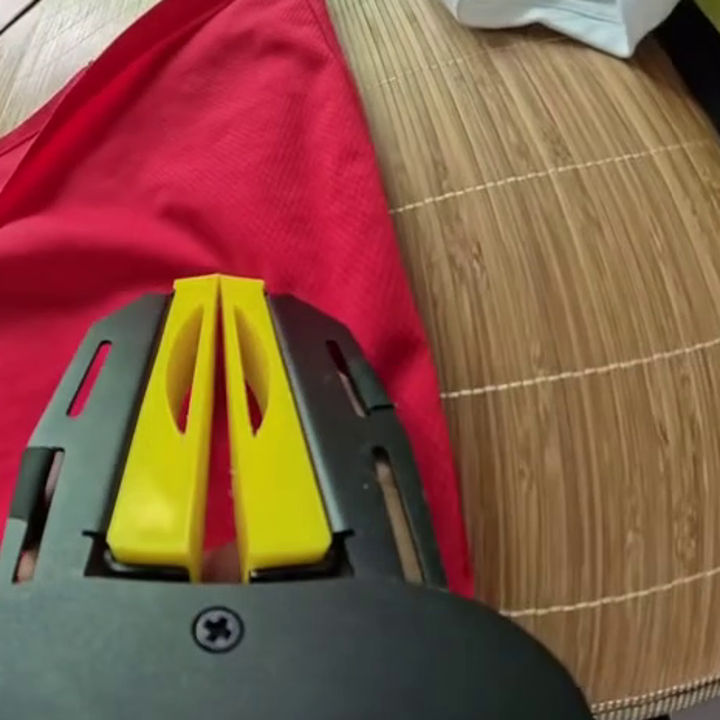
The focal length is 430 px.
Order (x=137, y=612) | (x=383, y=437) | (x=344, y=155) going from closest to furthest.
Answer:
(x=137, y=612) < (x=383, y=437) < (x=344, y=155)

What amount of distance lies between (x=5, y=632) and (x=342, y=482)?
5.6 cm

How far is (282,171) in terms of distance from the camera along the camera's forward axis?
18.4cm

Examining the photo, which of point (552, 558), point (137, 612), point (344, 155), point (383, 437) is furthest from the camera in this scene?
point (344, 155)

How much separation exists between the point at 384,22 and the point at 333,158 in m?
0.108

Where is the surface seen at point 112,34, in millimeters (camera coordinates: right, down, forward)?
(-221, -315, 288)

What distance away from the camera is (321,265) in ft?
0.561

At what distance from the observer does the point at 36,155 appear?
0.224 meters

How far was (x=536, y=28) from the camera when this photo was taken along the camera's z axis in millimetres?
176

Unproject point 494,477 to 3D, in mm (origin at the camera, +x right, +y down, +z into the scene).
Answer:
(47, 40, 148)

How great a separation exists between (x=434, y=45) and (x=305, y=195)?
11.2 centimetres

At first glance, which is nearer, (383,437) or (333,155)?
(383,437)

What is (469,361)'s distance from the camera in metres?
0.159

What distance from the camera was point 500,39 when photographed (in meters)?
0.180

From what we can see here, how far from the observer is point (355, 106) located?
181 millimetres

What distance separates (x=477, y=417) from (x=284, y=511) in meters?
0.101

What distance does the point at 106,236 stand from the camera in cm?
20.1

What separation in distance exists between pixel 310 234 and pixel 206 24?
0.183 m

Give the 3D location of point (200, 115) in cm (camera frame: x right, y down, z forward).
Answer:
(-8.5, -14.0, 20.8)

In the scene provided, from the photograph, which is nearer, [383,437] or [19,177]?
[383,437]

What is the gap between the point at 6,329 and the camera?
23.1 cm

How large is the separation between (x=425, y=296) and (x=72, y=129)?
0.872 ft

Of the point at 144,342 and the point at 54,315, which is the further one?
the point at 54,315
